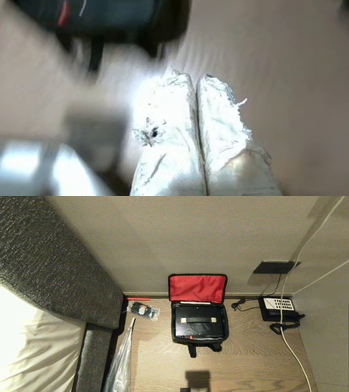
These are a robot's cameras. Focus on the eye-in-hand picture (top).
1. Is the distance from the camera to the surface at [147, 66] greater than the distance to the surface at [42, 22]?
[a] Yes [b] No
a
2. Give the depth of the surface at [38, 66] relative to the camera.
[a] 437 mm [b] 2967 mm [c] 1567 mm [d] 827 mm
d
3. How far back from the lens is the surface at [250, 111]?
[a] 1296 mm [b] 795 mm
b
